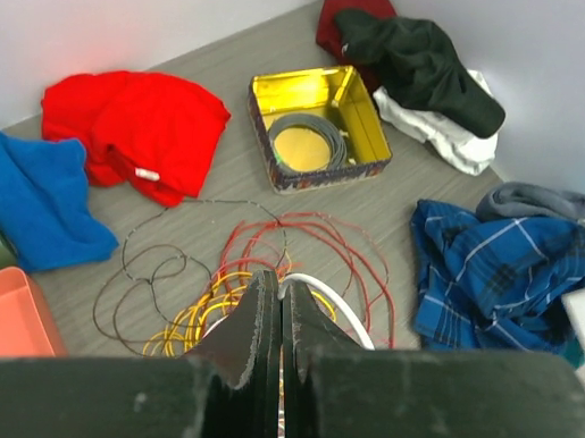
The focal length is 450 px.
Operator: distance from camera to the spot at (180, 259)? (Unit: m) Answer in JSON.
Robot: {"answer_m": 0.563}
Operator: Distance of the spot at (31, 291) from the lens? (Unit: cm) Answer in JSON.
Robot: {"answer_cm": 46.1}
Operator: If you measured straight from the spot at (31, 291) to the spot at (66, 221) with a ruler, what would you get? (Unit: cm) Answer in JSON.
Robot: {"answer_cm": 8.8}
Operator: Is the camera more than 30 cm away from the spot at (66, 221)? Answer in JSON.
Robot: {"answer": true}
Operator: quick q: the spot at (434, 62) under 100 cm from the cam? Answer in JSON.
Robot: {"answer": true}
